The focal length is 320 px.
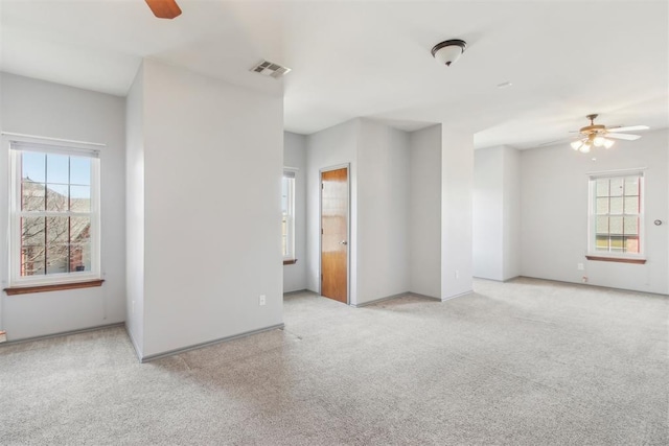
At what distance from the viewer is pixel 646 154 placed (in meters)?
5.57

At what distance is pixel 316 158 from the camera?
5.55m

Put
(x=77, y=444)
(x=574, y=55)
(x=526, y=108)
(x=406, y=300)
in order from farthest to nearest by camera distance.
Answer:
(x=406, y=300)
(x=526, y=108)
(x=574, y=55)
(x=77, y=444)

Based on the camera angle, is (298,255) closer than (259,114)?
No

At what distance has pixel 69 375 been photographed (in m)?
2.68

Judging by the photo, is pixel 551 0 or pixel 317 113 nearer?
pixel 551 0

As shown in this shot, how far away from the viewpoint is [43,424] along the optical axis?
6.76 feet

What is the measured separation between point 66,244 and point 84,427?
241cm

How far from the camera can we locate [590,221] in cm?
623

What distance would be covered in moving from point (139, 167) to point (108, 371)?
184 centimetres

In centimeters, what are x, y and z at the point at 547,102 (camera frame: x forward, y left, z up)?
(414, -273, 154)

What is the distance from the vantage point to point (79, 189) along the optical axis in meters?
3.71

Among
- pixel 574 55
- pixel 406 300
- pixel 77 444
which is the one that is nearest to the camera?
pixel 77 444

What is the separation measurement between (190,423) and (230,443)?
361 mm

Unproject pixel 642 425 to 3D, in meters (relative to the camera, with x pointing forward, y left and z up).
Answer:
(2.07, -1.97, -1.30)

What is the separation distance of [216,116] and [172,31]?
2.97 feet

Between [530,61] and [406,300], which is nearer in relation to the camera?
[530,61]

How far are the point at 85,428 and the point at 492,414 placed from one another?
264cm

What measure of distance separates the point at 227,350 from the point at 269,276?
2.92 feet

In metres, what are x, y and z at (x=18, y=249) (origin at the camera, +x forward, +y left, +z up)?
(3.37, 3.30, -0.27)

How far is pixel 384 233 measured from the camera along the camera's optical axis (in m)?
5.17

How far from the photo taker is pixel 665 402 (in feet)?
7.57

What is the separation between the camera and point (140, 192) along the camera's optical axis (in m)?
3.04
